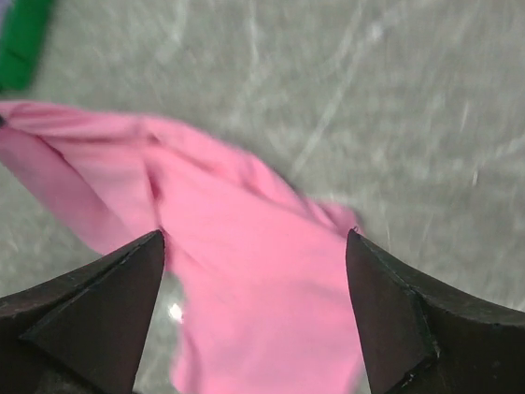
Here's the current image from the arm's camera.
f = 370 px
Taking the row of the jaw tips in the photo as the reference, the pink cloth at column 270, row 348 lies below it.
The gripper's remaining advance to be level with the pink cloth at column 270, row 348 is 3.6 cm.
